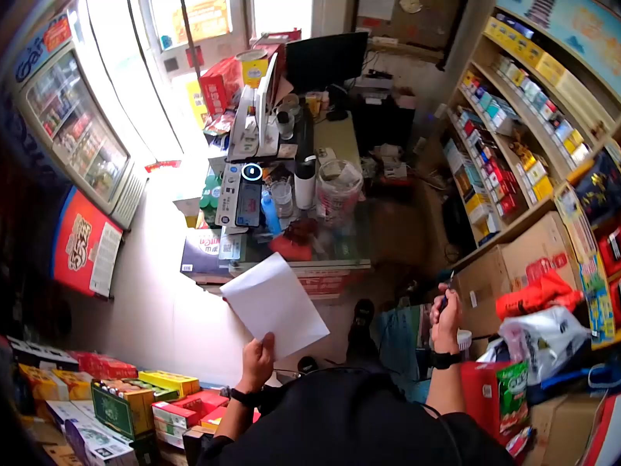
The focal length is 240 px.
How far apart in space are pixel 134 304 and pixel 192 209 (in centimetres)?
122.9

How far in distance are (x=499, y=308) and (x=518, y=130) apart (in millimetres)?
735

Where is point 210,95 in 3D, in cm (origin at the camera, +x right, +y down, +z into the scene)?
(-60.0, -79.4, 113.8)

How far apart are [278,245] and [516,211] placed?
0.968 metres

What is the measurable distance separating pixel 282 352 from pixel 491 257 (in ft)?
2.734

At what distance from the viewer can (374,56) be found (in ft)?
3.743

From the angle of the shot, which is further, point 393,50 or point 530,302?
point 393,50

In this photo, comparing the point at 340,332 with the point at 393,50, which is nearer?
the point at 393,50

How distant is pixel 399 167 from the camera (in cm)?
169.9

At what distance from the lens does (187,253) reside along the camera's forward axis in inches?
42.23

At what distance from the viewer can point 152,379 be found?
3.023 feet

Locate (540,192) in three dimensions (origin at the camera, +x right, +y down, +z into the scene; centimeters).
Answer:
(80.2, -14.5, 53.4)

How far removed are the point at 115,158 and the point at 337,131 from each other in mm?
2128

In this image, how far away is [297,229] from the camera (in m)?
0.797

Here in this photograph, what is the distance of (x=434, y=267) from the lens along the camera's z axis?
1.333 m

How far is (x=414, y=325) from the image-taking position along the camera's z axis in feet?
3.269

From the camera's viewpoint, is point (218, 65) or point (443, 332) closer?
point (443, 332)

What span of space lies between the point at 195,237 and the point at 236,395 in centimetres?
89.3

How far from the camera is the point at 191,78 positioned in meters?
1.324

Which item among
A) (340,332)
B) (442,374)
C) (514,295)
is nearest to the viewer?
(442,374)

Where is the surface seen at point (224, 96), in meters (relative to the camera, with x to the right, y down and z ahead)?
(-0.504, -0.766, 1.137)

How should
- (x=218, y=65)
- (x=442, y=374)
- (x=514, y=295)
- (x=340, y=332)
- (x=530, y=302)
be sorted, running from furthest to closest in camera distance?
(x=340, y=332) > (x=218, y=65) > (x=514, y=295) > (x=530, y=302) > (x=442, y=374)

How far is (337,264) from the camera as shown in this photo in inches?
33.49
